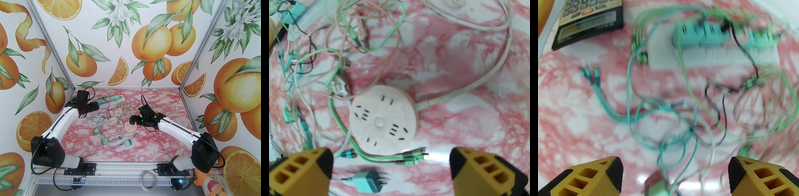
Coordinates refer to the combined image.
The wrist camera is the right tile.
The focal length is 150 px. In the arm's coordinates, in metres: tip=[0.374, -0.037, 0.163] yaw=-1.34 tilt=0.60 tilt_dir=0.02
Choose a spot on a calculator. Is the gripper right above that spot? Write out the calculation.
Calculator: at (589, 12)
Spot straight below the gripper: (653, 129)
Offset right in the picture ≈ -0.136 m
Offset up in the picture ≈ 0.211 m
Picture right, in the arm's axes = (cos(yaw), sin(yaw)) = (cos(-1.34), sin(-1.34)) = (0.229, -0.973)
Picture up, in the arm's axes = (-sin(yaw), cos(yaw)) = (0.973, 0.229)
Move = offset right × picture right + offset up × picture up = -0.136 × (0.229, -0.973) + 0.211 × (0.973, 0.229) = (0.174, 0.181) m
Goal = tip + move = (0.374, -0.037) + (0.174, 0.181) = (0.548, 0.144) m
Distance to move = √(0.174² + 0.181²) = 0.251 m
Lined up (within 0.02 m)? 0.251 ≥ 0.02, so no
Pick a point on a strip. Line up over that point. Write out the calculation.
Strip: at (714, 55)
Spot straight below the gripper: (653, 129)
Offset right in the picture ≈ 0.100 m
Offset up in the picture ≈ 0.128 m
Picture right, in the arm's axes = (cos(yaw), sin(yaw)) = (cos(-1.34), sin(-1.34)) = (0.229, -0.973)
Picture up, in the arm's axes = (-sin(yaw), cos(yaw)) = (0.973, 0.229)
Move = offset right × picture right + offset up × picture up = 0.100 × (0.229, -0.973) + 0.128 × (0.973, 0.229) = (0.147, -0.068) m
Goal = tip + move = (0.374, -0.037) + (0.147, -0.068) = (0.521, -0.105) m
Distance to move = √(0.147² + (-0.068)²) = 0.162 m
Lined up already (within 0.02 m)? 0.162 ≥ 0.02, so no
